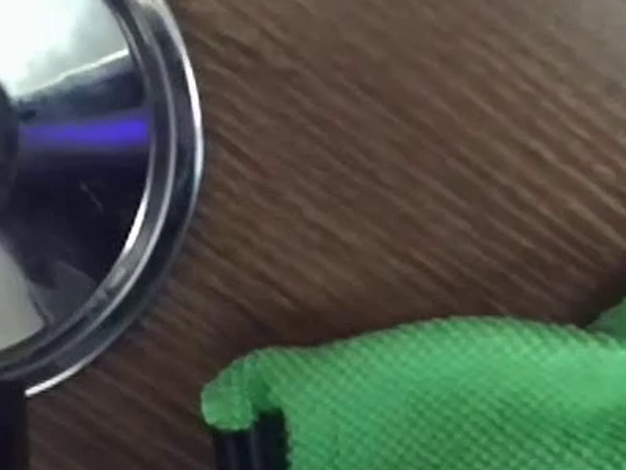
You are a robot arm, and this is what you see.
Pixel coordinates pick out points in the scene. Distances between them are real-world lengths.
**Question:** Distance of pixel 81,423 relative to pixel 366,98?
**Answer:** 0.080 m

**Question:** Between pixel 513,145 and pixel 298,207, how far is it?
**Answer:** 0.039 m

**Question:** What's the depth to pixel 369,373?
**Answer:** 0.200 m

**Question:** Is pixel 513,145 out past 0.3 m from the camera?
**Answer:** No

**Question:** Depth reading at pixel 231,385?
**Answer:** 0.199 m

